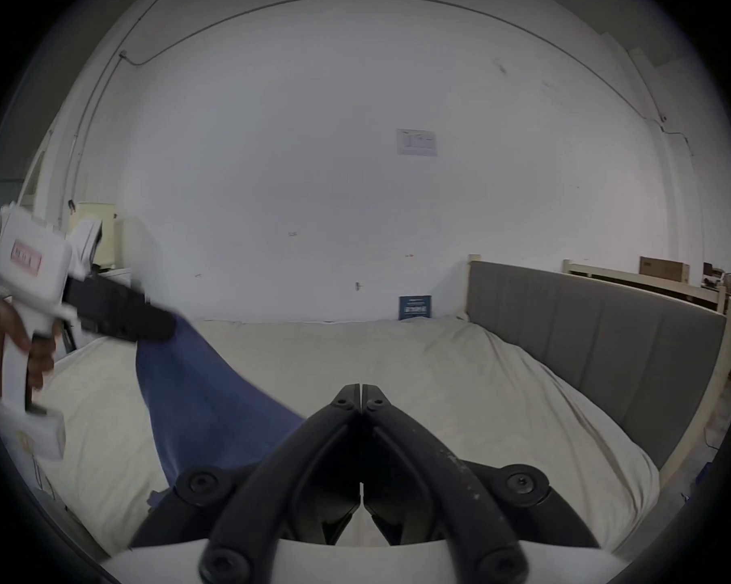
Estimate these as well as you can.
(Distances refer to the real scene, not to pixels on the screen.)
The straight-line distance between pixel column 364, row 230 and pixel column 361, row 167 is 13.4in.
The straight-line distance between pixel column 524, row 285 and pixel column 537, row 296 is 3.1in.
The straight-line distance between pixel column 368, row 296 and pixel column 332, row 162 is 29.5in.
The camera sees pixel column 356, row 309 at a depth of 48.6in.
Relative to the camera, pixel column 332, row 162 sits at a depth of 42.6in.
